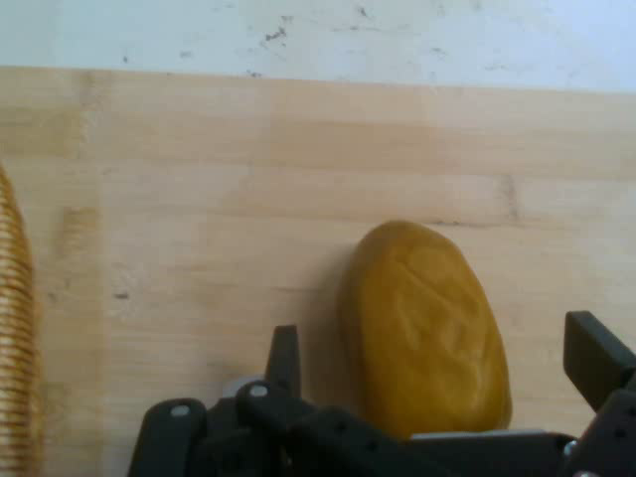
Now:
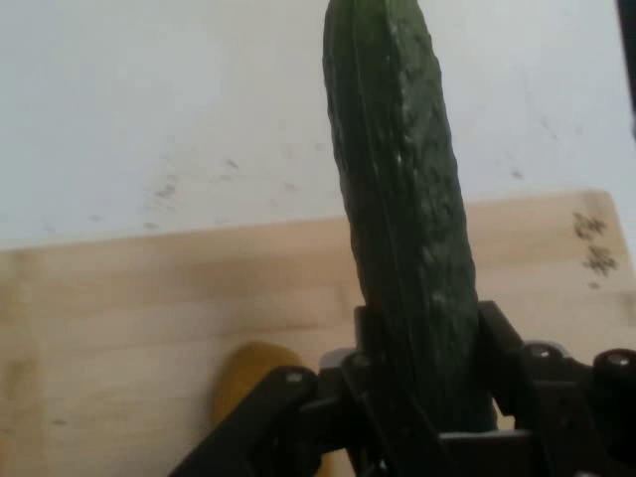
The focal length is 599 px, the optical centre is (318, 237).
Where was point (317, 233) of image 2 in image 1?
[476, 105]
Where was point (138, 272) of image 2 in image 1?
[239, 122]
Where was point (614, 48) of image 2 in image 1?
out of view
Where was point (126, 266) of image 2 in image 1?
[224, 112]
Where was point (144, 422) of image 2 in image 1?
[233, 311]
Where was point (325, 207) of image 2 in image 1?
[482, 78]
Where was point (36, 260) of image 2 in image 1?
[107, 87]
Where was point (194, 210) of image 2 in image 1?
[311, 61]
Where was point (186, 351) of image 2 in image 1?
[294, 229]
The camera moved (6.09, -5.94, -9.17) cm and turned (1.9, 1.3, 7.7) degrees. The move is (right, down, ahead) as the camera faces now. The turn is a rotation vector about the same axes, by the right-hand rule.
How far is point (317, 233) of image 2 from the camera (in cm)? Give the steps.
In image 1: (476, 105)
Lens distortion: small
Corrected for the turn = (476, 105) rotated by (-1.9, -1.3, -7.7) degrees = (443, 108)
Disparity in x = 443 - 317 = 126 px
Pixels from centre = 443 - 318 = 125 px
Depth = (focal length * move right - pixels from centre * move ahead) / disparity = (599 * 6.09 - 125 * (-9.17)) / 126 = (3647.91 - (-1146.25)) / 126 = 4794.16 / 126 = 38.0 cm
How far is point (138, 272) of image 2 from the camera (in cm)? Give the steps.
In image 1: (239, 122)
Lens distortion: small
Corrected for the turn = (239, 122) rotated by (-1.9, -1.3, -7.7) degrees = (212, 155)
Disparity in y = 155 - 272 = -117 px
Pixels from centre = 155 - 237 = -82 px
Depth = (focal length * move down - pixels from centre * move ahead) / disparity = (599 * (-5.94) - (-82) * (-9.17)) / (-117) = (-3558.06 - 751.94) / (-117) = -4310 / (-117) = 36.8 cm
